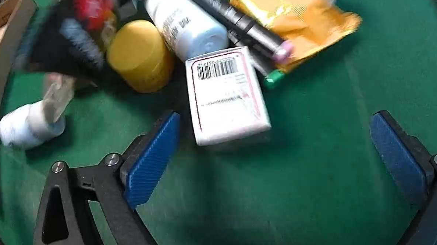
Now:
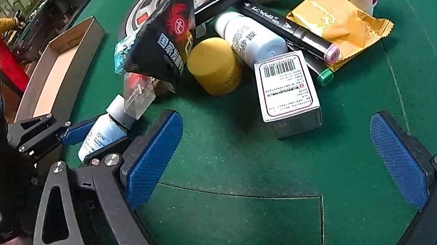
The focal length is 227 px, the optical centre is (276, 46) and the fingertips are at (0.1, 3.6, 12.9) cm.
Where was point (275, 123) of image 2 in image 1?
[209, 143]
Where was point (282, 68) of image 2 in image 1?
[220, 69]
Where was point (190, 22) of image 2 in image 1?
[109, 2]
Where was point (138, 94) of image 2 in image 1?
[54, 90]
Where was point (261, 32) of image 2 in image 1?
[197, 17]
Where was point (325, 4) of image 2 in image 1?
out of view
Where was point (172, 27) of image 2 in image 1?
[82, 9]
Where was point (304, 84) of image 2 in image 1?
[248, 93]
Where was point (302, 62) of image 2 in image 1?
[247, 61]
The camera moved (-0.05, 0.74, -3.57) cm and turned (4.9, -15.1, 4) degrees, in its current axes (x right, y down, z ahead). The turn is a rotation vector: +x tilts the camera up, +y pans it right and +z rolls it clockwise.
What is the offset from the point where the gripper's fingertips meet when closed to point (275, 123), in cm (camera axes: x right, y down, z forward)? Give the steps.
Match in image 1: (209, 143)
Lens distortion: too large to triangulate
Depth ≈ 13.0 cm
Right of the camera ≈ -0.1 cm
Down from the camera ≈ 4.6 cm
Offset = (right, down, depth) - fingertips = (-0.1, 4.6, 13.0) - (0.1, 3.6, 12.9) = (-0.2, 1.0, 0.1) cm
Between the fingers? yes
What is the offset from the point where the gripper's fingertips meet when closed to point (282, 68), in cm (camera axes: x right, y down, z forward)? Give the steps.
Match in image 1: (220, 69)
Lens distortion: small
With the camera's turn undone = (220, 69) rotated by (-4.9, 15.1, -4) degrees = (283, 90)
Shift in y = 90 - 68 = 22 px
Pixels from centre = 90 - 46 = 44 px
Depth = (focal length × move down - pixels from centre × move ahead) / shift = (227 × 0.74 - 44 × (-3.57)) / 22 = (167.98 - (-157.08)) / 22 = 325.06 / 22 = 14.8 cm
Right of the camera = (x - centre x) × depth / focal length = (282 - 276) × 14.8 / 227 = 0.4 cm
Down from the camera = (y - centre y) × depth / focal length = (68 - 46) × 14.8 / 227 = 1.4 cm
Offset = (right, down, depth) - fingertips = (0.4, 1.4, 14.8) - (0.1, 3.6, 12.9) = (0.3, -2.2, 1.9) cm
Between the fingers? no
